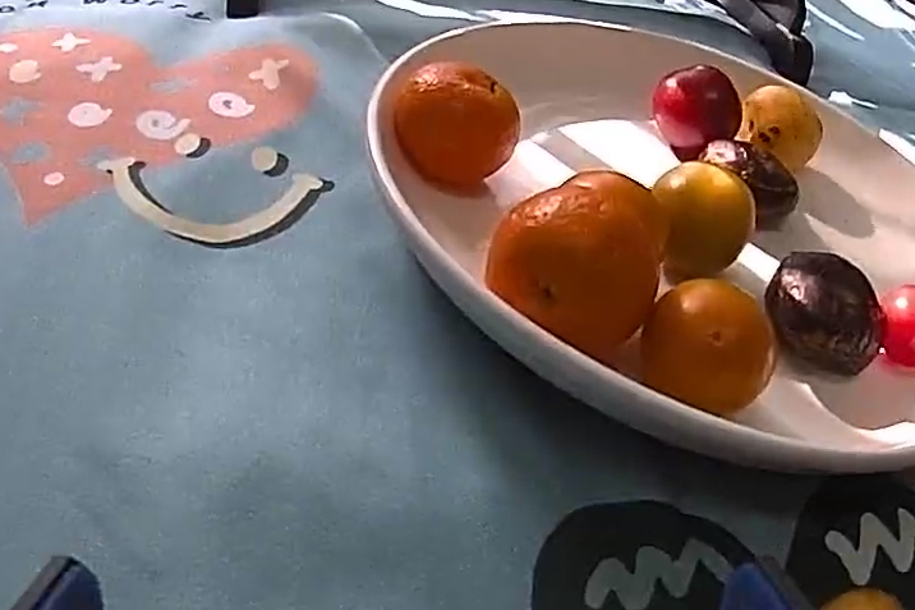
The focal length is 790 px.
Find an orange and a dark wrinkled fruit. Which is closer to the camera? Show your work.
Orange: pixel (455, 119), depth ≈ 25.4 cm
Dark wrinkled fruit: pixel (824, 310), depth ≈ 22.1 cm
Comparison: 22.1 < 25.4
Closer: dark wrinkled fruit
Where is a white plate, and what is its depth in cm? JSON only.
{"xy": [583, 79], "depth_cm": 34.0}
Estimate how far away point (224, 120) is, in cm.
29.4
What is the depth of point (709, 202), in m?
0.24
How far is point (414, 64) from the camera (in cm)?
29.1
